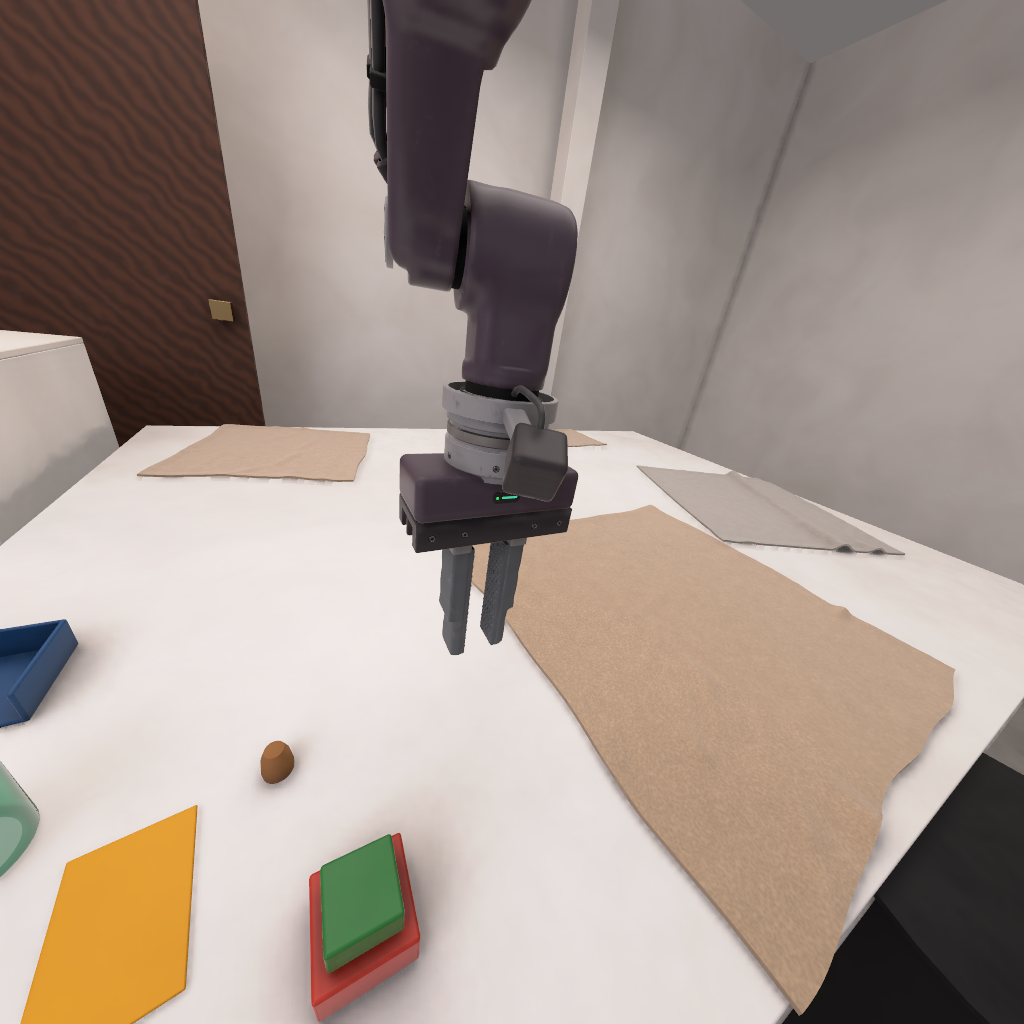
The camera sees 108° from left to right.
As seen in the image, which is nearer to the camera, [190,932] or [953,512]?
[190,932]

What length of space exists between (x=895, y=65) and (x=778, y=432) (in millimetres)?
1707

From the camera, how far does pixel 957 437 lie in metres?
1.670

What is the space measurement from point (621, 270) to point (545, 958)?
2508 millimetres

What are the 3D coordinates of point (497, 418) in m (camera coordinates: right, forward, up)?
(-0.008, 0.195, 0.050)

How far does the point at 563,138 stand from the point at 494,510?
2051 mm

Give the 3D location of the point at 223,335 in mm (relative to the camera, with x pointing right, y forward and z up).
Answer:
(-872, 1114, 533)

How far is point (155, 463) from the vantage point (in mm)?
765

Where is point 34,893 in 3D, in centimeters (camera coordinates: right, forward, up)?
(-28.9, 22.3, -23.1)

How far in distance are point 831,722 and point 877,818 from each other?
0.347 feet

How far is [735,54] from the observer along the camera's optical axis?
1812 millimetres

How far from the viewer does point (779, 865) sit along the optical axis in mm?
283

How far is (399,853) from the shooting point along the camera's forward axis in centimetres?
24.0

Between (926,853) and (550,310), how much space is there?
0.573 meters

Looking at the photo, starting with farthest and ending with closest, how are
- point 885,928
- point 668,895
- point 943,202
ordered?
1. point 943,202
2. point 885,928
3. point 668,895

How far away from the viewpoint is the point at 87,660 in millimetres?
361

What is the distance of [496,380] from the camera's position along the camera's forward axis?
7.75 inches

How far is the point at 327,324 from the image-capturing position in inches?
61.46

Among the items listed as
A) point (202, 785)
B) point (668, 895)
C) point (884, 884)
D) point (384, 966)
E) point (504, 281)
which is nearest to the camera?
point (504, 281)

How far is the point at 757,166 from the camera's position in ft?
7.024

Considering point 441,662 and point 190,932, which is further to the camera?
point 441,662

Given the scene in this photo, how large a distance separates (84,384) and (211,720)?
3.176 ft

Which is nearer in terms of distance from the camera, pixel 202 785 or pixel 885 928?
pixel 202 785
